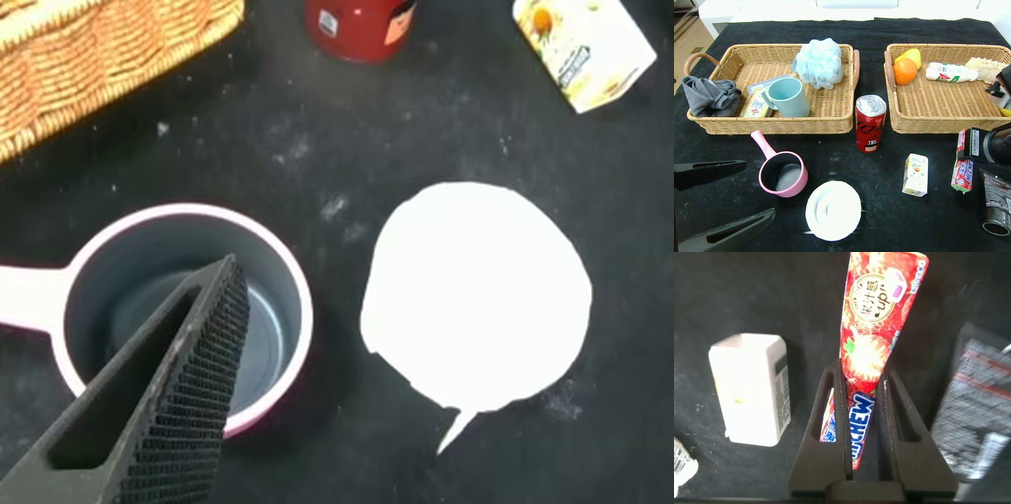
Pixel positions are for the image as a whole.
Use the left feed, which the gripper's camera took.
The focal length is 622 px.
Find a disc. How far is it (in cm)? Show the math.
Pixel: (476, 301)
Edge pixels: (404, 202), (537, 394)
Size in pixels = √((537 - 404)² + (394 - 202)²) = 234 px
Physical size ≈ 10.4 cm
Distance from the camera = focal length · physical size / size in pixels = 622 · 10.4 / 234 = 27.6 cm
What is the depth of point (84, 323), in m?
0.227
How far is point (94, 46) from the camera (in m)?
0.257
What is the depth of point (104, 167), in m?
0.283
